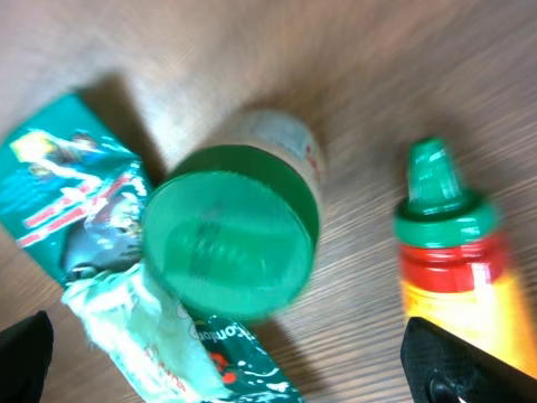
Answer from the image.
The approach depth from the fingertips to the sauce bottle @ column 462, row 291 is about 2 inches.
The distance separating the green lid @ column 445, row 216 from the fingertips is 4 inches.
In the photo, the sauce bottle @ column 462, row 291 is found to the right of the gripper.
